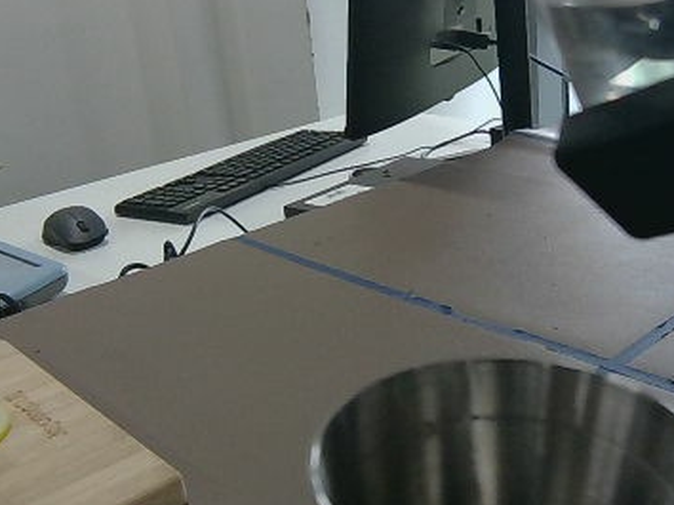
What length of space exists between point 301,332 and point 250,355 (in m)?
0.04

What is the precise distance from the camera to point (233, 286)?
2.310 feet

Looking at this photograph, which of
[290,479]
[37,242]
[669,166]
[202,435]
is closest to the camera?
[669,166]

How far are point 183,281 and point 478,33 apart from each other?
65.9 cm

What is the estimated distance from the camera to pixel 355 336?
1.955 feet

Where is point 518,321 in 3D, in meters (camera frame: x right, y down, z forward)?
(0.123, 0.046, 0.589)

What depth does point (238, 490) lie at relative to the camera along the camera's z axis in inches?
17.58

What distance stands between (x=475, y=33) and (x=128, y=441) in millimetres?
861

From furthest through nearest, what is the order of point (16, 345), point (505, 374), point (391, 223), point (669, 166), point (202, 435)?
1. point (391, 223)
2. point (16, 345)
3. point (202, 435)
4. point (505, 374)
5. point (669, 166)

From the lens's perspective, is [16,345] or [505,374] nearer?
[505,374]

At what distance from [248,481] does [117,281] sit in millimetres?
326

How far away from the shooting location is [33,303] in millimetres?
960

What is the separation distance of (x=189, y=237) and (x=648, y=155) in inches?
39.13

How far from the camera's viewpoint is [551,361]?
533 millimetres

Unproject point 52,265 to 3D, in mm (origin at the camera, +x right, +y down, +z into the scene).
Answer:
(-309, 15, 1003)

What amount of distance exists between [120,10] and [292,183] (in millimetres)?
1667

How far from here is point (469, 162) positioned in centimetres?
96.6

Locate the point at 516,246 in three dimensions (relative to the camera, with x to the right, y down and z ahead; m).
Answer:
(0.148, -0.005, 0.718)

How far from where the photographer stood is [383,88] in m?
1.00

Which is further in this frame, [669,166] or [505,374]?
[505,374]

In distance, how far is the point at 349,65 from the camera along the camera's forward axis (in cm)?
94.6

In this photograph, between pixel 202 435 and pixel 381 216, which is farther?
pixel 381 216

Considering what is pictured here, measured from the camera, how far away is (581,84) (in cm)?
14.2
